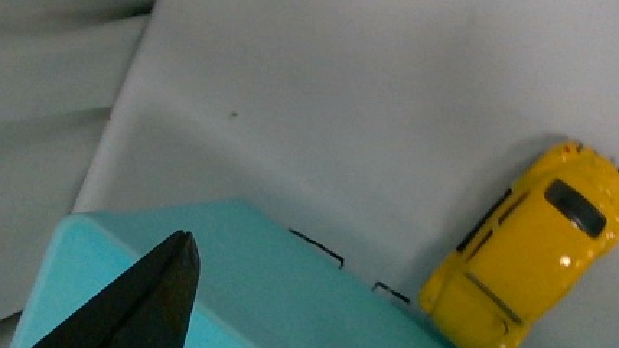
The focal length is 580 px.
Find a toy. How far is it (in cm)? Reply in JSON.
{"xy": [531, 251], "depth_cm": 22.5}
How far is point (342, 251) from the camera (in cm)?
29.8
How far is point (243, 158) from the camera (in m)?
0.319
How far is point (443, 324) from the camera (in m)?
0.254
